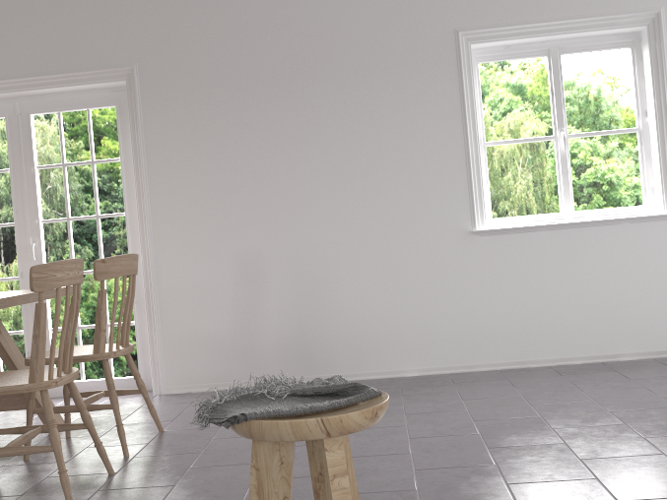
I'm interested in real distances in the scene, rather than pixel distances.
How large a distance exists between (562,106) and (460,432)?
2536 mm

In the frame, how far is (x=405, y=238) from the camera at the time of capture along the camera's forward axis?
5.40 meters

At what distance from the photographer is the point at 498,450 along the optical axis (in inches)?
137

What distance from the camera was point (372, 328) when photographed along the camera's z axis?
541 centimetres

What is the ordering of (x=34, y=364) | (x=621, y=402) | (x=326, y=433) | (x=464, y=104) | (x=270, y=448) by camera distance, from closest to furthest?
(x=326, y=433)
(x=270, y=448)
(x=34, y=364)
(x=621, y=402)
(x=464, y=104)

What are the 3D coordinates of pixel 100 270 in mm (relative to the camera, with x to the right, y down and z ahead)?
(-1049, 91, 3908)

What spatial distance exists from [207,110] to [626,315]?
2851mm

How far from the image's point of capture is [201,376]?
5471 millimetres

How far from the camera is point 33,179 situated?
18.7ft

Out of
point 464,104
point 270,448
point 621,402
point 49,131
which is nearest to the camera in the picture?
point 270,448

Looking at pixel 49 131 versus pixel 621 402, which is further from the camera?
pixel 49 131

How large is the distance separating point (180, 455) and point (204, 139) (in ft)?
7.47

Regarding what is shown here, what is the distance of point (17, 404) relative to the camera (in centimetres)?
452

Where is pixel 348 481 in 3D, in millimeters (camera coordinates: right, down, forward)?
(35, 565, 2137)

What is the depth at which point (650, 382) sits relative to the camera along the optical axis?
461 cm

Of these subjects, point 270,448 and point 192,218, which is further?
point 192,218

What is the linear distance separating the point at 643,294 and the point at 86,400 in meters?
3.30

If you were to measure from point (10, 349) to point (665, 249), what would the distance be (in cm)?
379

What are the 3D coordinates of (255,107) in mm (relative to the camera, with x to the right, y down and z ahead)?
(-486, -888, 5422)

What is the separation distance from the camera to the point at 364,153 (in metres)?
5.40

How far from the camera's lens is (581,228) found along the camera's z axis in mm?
5343

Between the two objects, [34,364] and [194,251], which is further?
[194,251]

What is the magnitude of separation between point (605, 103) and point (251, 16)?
7.48ft
